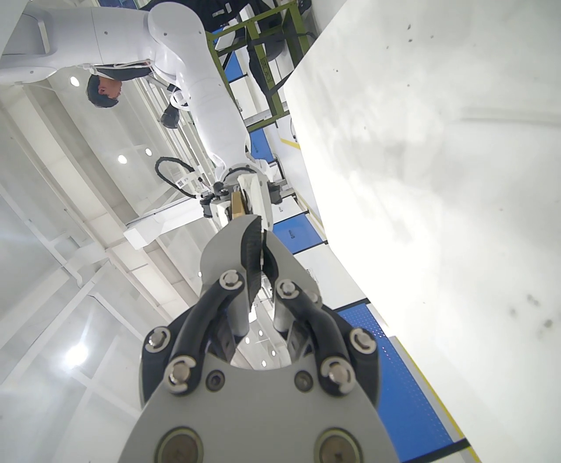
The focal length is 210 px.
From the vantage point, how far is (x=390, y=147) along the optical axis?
0.243m

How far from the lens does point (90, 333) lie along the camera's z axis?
267.0cm

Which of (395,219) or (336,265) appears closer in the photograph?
(395,219)

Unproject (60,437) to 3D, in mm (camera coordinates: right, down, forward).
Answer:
(-2146, 2137, 1846)

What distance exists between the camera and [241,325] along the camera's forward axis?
0.094m

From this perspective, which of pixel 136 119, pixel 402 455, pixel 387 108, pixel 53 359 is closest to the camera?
pixel 387 108

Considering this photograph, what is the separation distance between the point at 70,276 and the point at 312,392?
12.357 ft

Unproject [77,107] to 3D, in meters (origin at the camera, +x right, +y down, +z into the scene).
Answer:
(-3.315, -2.246, 3.436)

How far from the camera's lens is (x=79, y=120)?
3487mm

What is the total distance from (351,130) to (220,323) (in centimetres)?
34.5

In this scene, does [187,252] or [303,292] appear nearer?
[303,292]

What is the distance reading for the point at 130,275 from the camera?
368.2 cm

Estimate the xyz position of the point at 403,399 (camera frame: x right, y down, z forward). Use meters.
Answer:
(1.168, 1.391, 1.653)

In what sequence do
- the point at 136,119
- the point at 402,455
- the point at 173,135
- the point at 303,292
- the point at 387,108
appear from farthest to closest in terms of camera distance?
the point at 173,135
the point at 136,119
the point at 402,455
the point at 387,108
the point at 303,292

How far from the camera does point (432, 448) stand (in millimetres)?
1321

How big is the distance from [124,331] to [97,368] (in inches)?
25.39

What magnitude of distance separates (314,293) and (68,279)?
12.210ft

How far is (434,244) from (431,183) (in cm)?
7.4

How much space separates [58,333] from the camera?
2287 mm

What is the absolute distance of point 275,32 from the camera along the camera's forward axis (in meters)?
1.566

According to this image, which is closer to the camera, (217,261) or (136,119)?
(217,261)

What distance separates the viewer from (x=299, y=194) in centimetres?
515.2

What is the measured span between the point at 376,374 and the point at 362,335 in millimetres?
13
